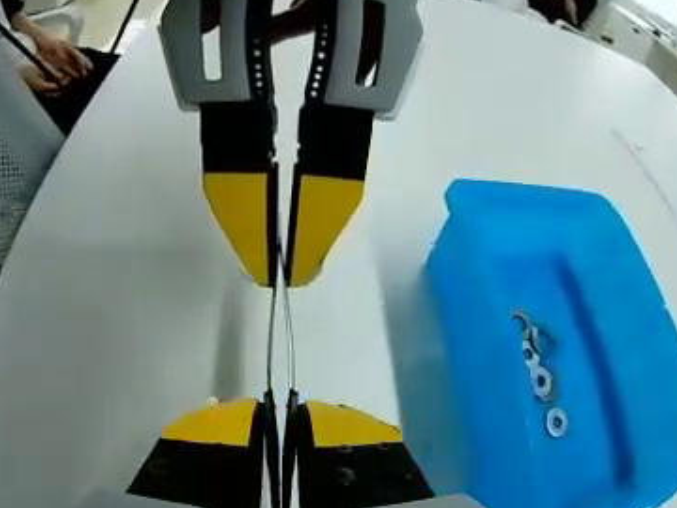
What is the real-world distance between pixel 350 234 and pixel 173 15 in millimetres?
149

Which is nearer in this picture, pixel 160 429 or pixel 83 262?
pixel 160 429

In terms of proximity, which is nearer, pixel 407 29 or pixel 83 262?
pixel 407 29

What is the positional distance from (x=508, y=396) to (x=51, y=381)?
0.617 ft

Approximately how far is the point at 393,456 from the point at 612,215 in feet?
0.667

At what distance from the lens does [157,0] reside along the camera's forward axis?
226.5 cm

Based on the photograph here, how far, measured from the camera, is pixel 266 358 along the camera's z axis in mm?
169

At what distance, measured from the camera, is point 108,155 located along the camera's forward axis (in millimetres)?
226

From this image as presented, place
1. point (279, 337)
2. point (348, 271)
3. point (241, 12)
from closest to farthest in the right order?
point (241, 12), point (279, 337), point (348, 271)

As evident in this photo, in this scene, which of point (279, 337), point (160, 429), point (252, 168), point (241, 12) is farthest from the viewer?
point (279, 337)

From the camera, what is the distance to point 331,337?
7.11 inches

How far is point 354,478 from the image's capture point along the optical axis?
0.239 ft

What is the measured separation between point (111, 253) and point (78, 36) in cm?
100.0

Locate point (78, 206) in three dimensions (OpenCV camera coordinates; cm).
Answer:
(-15.2, -2.6, 19.7)

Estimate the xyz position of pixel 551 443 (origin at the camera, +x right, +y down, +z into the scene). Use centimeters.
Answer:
(10.7, 9.3, 15.9)

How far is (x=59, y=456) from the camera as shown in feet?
0.389

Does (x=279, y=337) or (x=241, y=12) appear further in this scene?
(x=279, y=337)

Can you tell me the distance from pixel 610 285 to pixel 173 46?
0.247 metres

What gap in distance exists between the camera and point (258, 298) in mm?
186

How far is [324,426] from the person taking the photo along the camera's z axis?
9.4 centimetres

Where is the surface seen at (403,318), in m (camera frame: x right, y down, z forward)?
(0.032, 0.032, 0.193)

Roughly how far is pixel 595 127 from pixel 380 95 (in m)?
0.416

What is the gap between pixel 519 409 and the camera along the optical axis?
0.124 m
